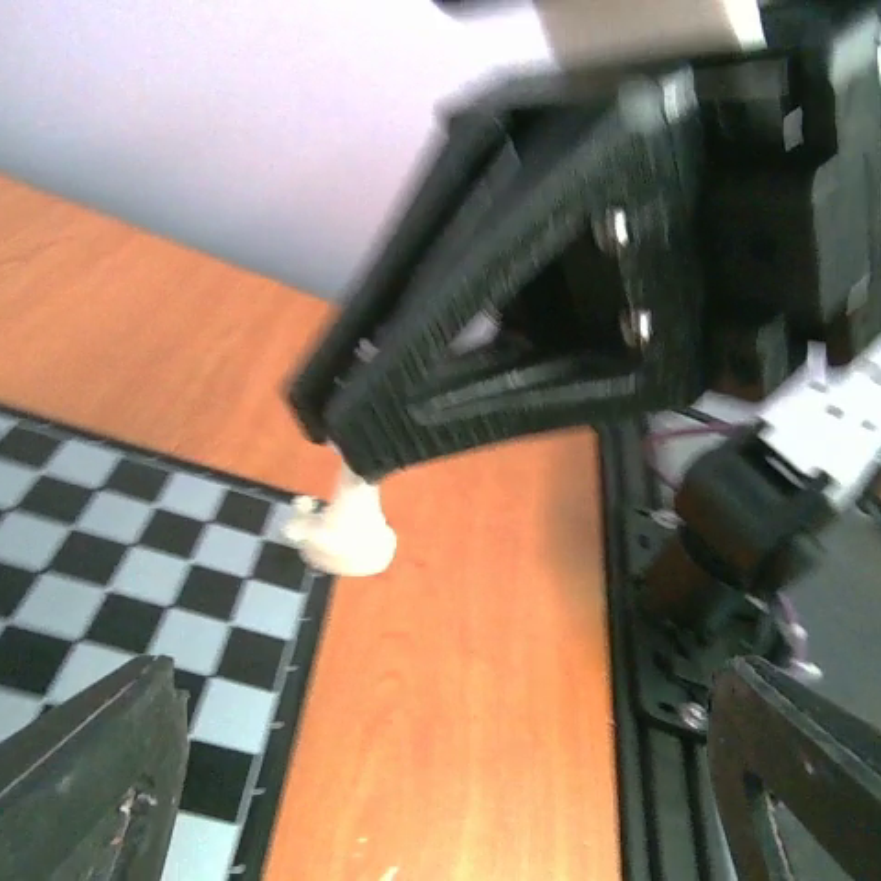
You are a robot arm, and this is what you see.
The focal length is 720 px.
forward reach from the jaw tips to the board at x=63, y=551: 9.2 in
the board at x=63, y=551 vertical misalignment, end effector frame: 5.2 in down
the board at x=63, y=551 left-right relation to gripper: left
